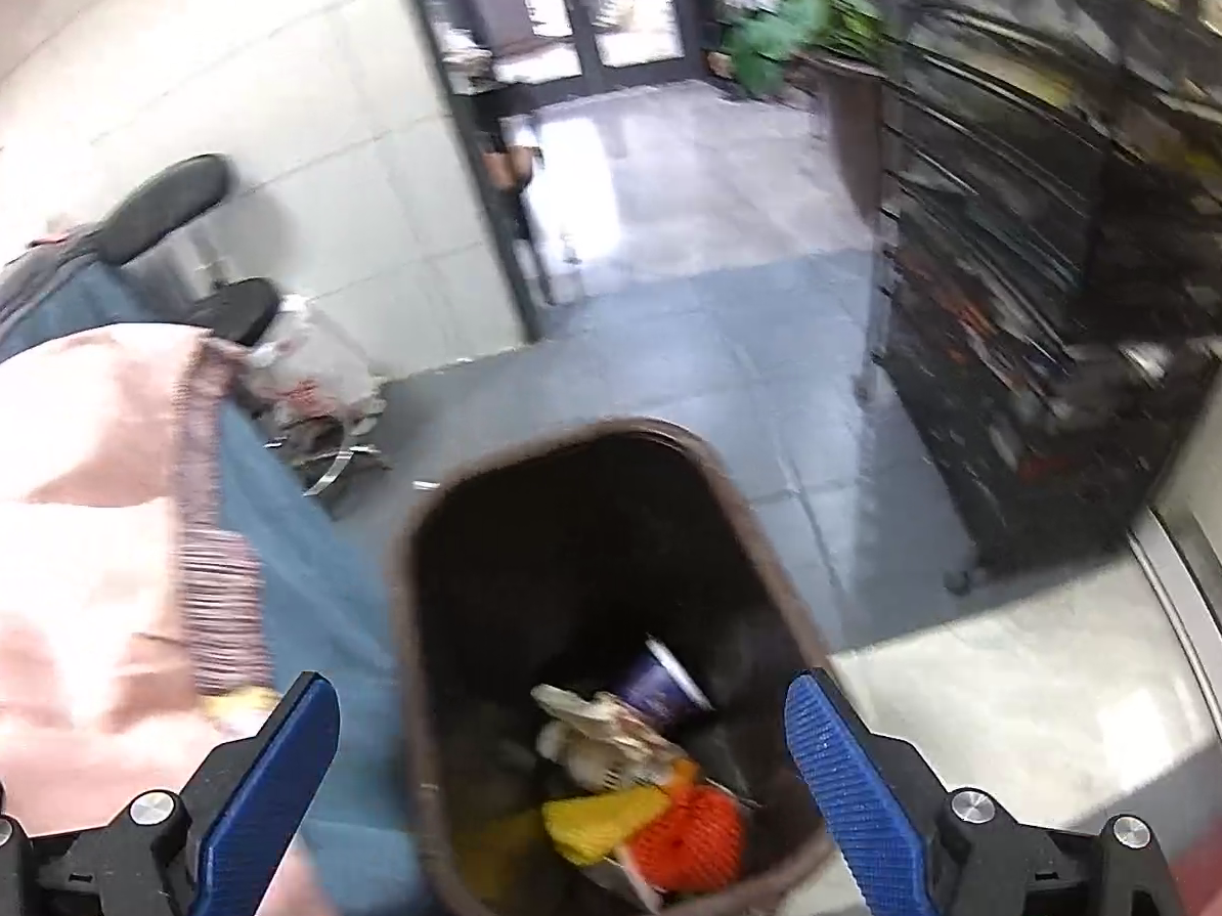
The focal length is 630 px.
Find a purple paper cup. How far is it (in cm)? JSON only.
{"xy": [656, 684], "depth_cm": 53.5}
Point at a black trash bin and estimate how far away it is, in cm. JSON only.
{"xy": [542, 564], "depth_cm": 48.0}
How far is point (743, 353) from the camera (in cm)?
124.9
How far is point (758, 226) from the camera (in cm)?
188.2
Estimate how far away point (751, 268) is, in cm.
146.8
